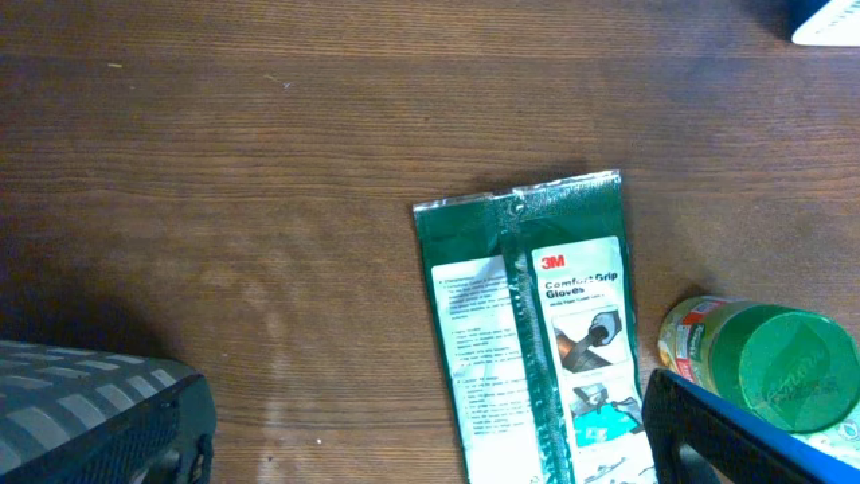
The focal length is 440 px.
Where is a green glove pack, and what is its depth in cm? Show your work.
Position in the image: (524, 246)
Endpoints: (441, 349), (634, 327)
Size in pixels = √((634 - 441)² + (349 - 327)²) = 194 px
Physical size ≈ 13.5 cm
Distance = focal length · physical size / size in pixels = 440 · 13.5 / 194 = 30.6 cm
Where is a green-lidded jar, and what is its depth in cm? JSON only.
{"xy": [769, 354], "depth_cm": 22.7}
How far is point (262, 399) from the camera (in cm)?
31.0
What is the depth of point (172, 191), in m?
0.316
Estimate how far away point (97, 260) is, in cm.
31.4
